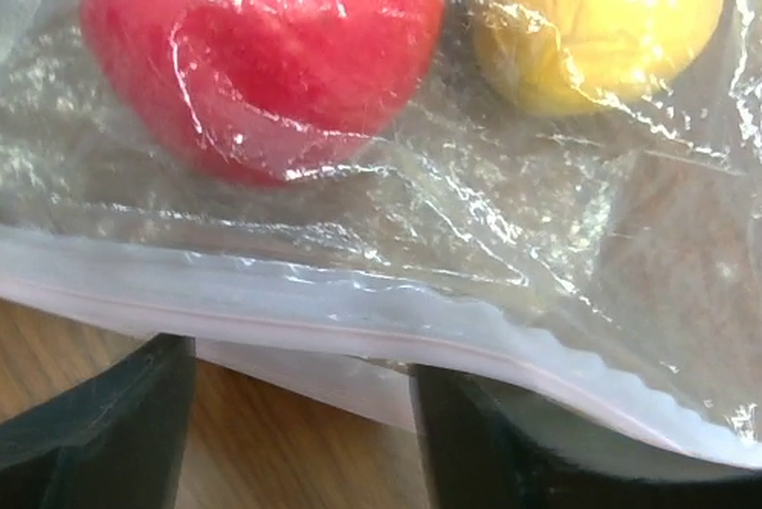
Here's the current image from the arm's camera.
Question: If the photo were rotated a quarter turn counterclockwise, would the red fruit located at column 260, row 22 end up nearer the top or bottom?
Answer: Bottom.

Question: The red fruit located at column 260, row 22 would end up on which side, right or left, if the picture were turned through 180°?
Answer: Right.

